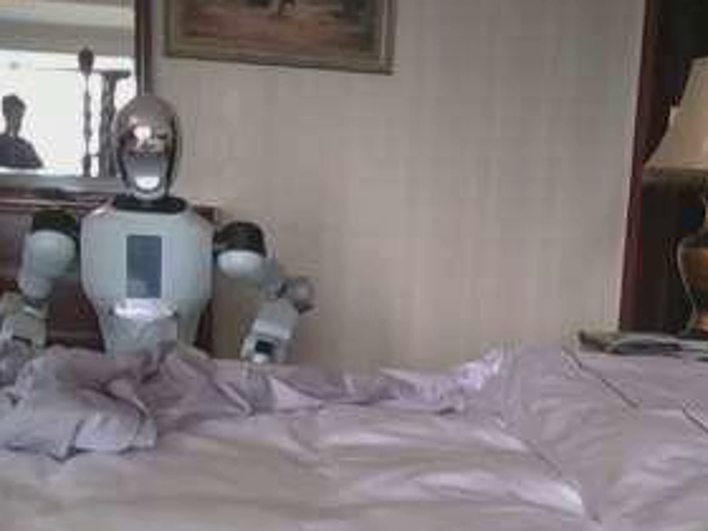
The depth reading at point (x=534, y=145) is 3.83 metres.
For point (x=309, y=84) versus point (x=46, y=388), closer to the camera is point (x=46, y=388).
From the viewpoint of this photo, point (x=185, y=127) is 3.74 metres away.
